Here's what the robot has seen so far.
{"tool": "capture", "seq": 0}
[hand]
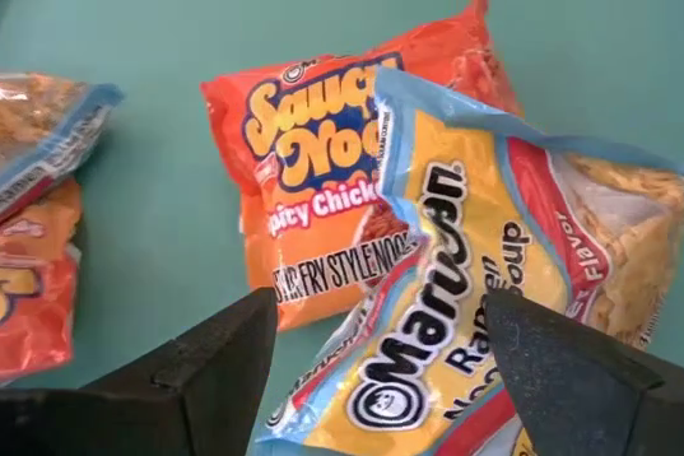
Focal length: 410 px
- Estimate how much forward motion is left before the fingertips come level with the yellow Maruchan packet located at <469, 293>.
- Roughly 0.7 cm.
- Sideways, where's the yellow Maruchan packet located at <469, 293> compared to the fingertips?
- Right: 2.5 cm.
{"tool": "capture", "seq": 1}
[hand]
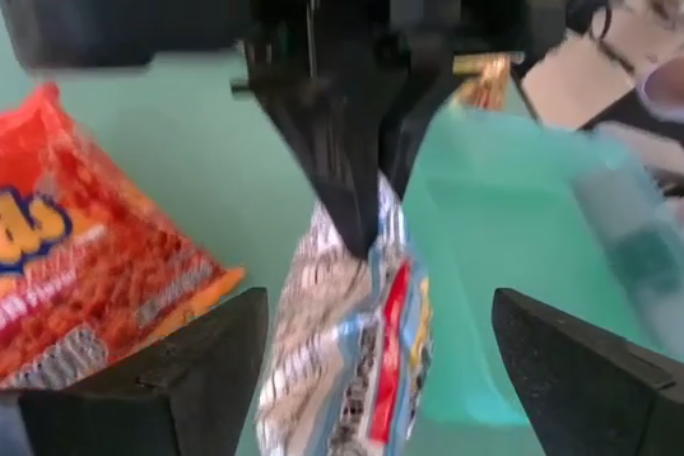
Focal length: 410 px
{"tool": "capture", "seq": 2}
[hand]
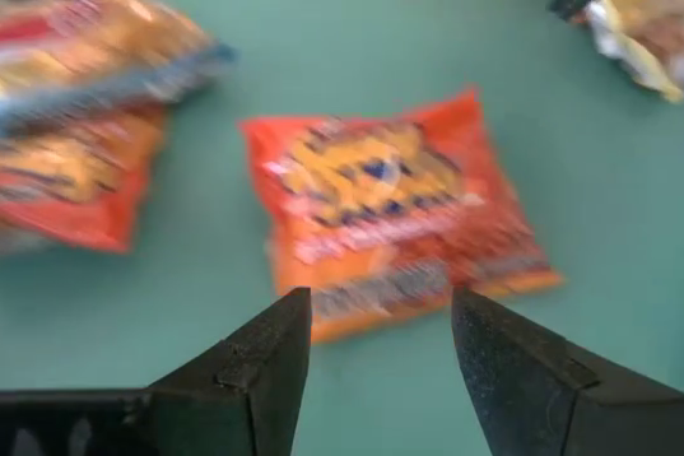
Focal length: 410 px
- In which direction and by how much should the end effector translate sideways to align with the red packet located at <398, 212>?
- Right: 1.5 cm.
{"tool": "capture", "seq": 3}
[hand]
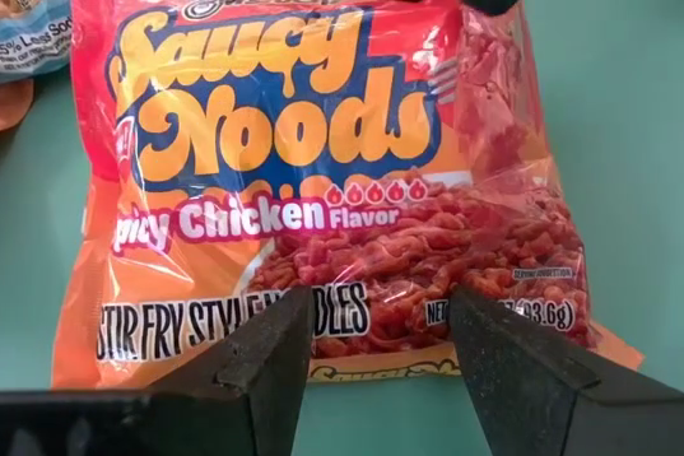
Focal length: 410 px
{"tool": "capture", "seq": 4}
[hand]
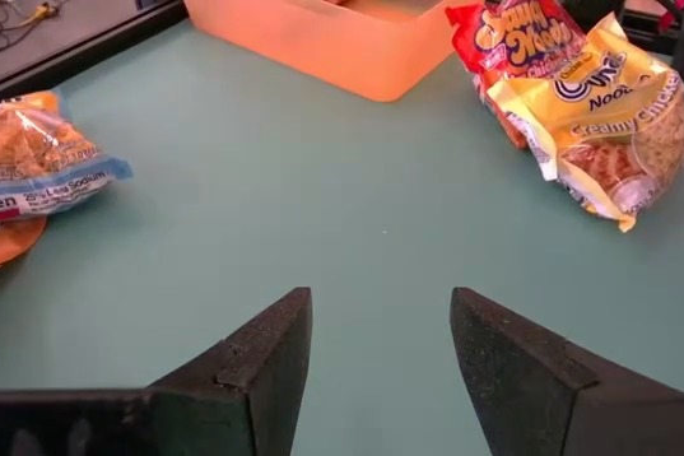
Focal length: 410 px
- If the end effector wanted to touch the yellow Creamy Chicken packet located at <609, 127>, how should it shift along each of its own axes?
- Right: 15.5 cm, up: 3.0 cm and forward: 16.8 cm.
